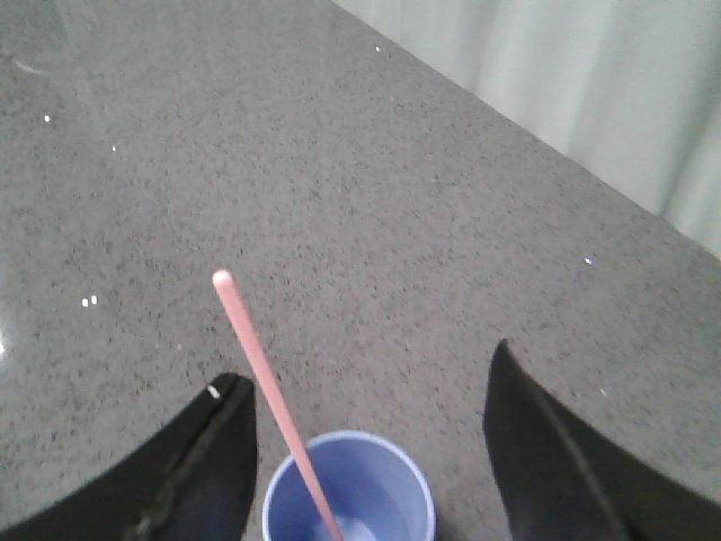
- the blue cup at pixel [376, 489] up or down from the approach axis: down
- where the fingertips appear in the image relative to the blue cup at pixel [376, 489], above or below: above
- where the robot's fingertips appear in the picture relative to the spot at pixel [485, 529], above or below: above
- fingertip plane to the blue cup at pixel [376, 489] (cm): 13.8
